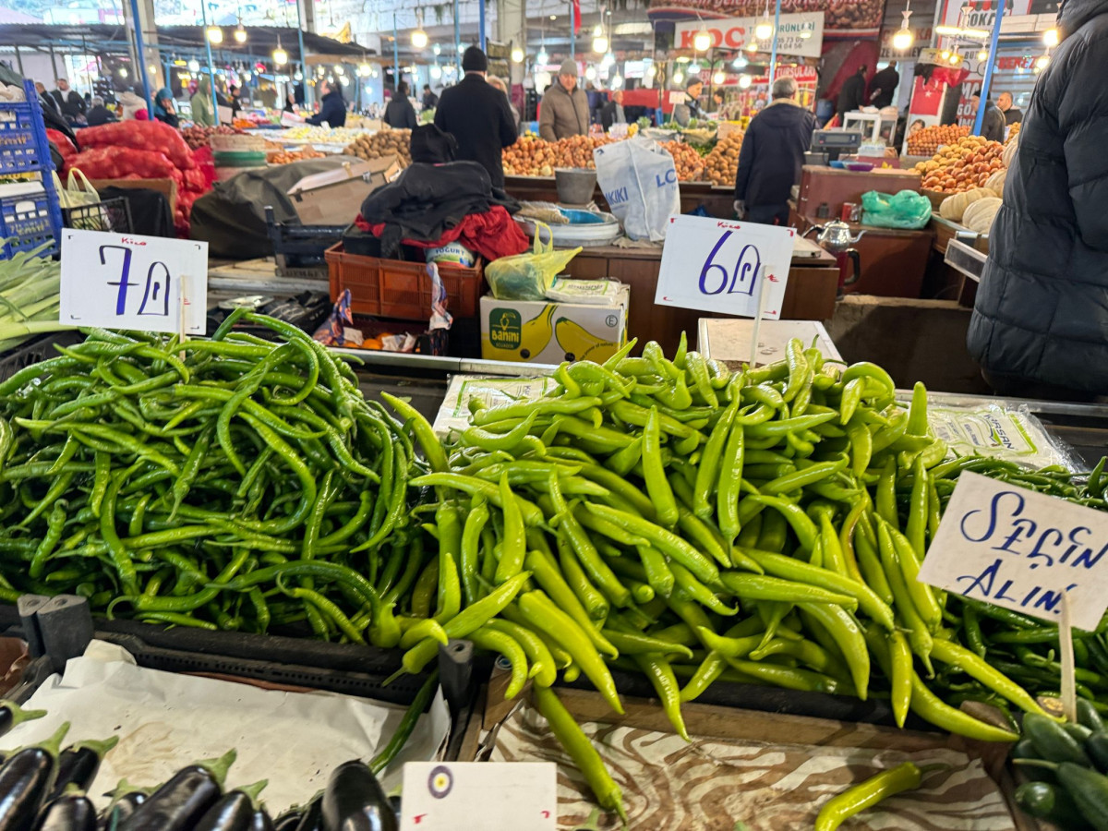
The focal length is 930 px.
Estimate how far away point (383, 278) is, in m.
3.085
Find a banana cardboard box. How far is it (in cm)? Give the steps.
Location: (552, 329)
Opposite edges: (481, 332), (626, 326)
Apparent span = √((626 - 481)² + (332 - 326)²) = 145 px
True span ≈ 46.6 cm
Distance from the camera = focal length · true span / apparent span = 930 · 46.6 / 145 = 298.9 cm
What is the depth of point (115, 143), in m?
5.140
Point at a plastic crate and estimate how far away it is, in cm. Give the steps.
Location: (401, 286)
Opposite edges: (329, 276), (480, 295)
Apparent span = √((480 - 329)² + (295 - 276)²) = 152 px
True span ≈ 50.3 cm
Distance from the camera = focal length · true span / apparent span = 930 · 50.3 / 152 = 307.8 cm
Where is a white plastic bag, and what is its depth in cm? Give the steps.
Location: (638, 186)
Opposite edges: (620, 142), (661, 239)
Apparent span = √((661 - 620)² + (239 - 142)²) = 105 px
True span ≈ 39.7 cm
Distance from the camera = focal length · true span / apparent span = 930 · 39.7 / 105 = 351.6 cm
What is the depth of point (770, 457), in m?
1.542
